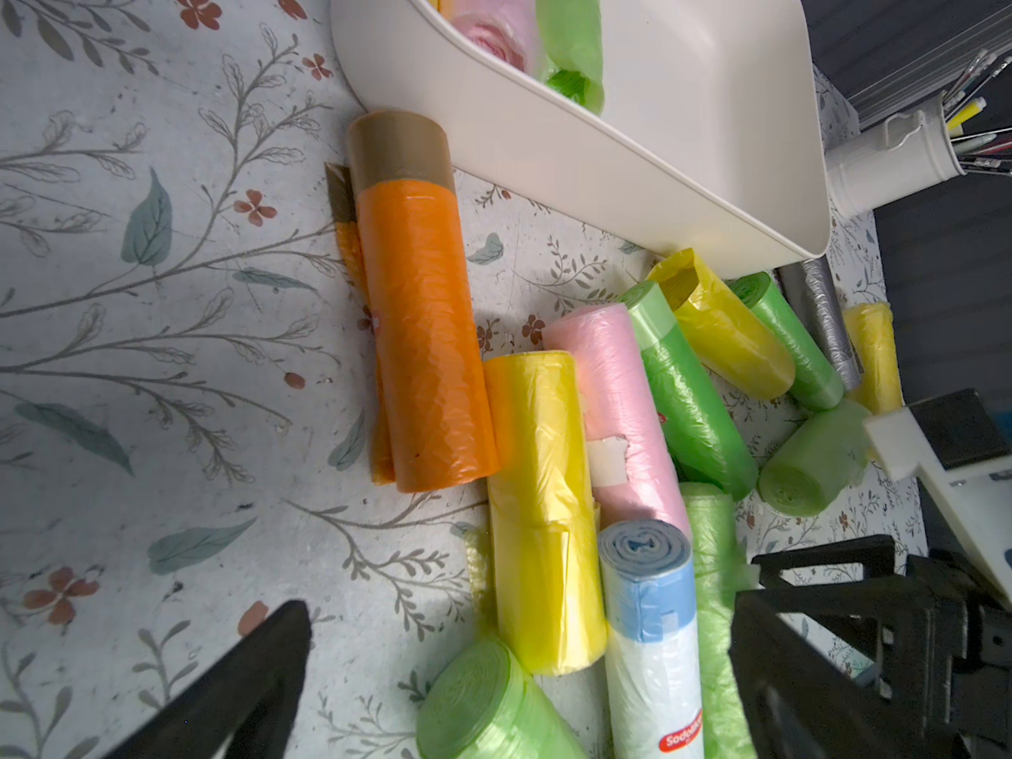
Before I do anything, I need to know how wide the orange roll near 431,367 is.
=> To fit around the orange roll near 431,367, the fingers should spread 4.1 cm.
how long the orange roll near 431,367 in real life
=> The real-world length of the orange roll near 431,367 comes to approximately 14.3 cm.
Please compare the orange roll near 431,367 and the pink roll near 633,475 and say which is nearer to the camera.
=> Checking the orange roll near 431,367 against the pink roll near 633,475, the one with less depth is the orange roll.
Along the viewing direction, how far away is the green roll near 709,451?
=> From where the picture was taken, the green roll near 709,451 is about 26.8 cm away.
